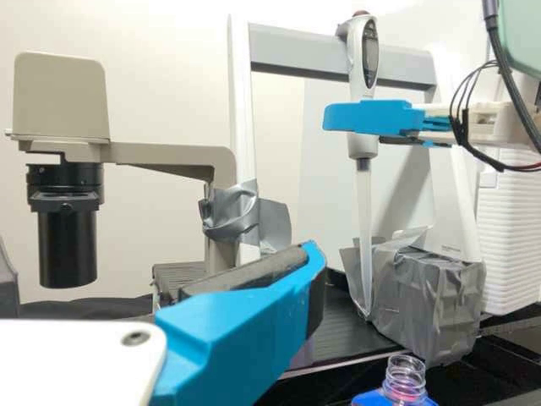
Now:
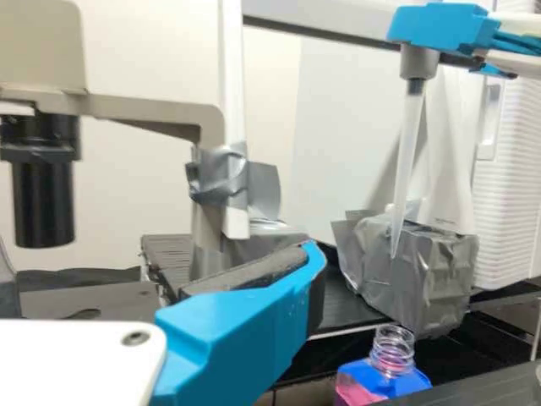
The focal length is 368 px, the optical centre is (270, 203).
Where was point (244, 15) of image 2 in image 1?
[253, 62]
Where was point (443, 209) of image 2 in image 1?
[449, 236]
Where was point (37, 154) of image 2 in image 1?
[64, 203]
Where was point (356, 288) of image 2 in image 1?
[366, 314]
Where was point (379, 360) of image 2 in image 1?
[391, 391]
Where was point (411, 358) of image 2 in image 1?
[423, 387]
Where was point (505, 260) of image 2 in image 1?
[513, 285]
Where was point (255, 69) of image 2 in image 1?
[261, 99]
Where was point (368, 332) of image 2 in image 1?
[380, 361]
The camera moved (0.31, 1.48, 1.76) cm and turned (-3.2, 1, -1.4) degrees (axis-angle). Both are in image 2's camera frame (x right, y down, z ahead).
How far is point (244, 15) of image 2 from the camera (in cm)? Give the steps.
In image 1: (253, 62)
Lens distortion: small
Without the rotation = (253, 62) rotated by (3.2, -1, 1.4) degrees = (250, 37)
Shift in y = 37 - 15 = 22 px
Pixels from centre = 37 - 203 = -166 px
Depth = (focal length * move down - pixels from centre * move ahead) / shift = (368 * 1.48 - (-166) * 1.76) / 22 = (544.64 - (-292.16)) / 22 = 836.8 / 22 = 38.0 cm
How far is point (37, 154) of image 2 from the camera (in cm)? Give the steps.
In image 1: (64, 203)
Lens distortion: small
Without the rotation = (64, 203) rotated by (3.2, -1, 1.4) degrees = (55, 177)
Shift in y = 177 - 154 = 23 px
Pixels from centre = 177 - 203 = -26 px
Depth = (focal length * move down - pixels from centre * move ahead) / shift = (368 * 1.48 - (-26) * 1.76) / 23 = (544.64 - (-45.76)) / 23 = 590.4 / 23 = 25.7 cm
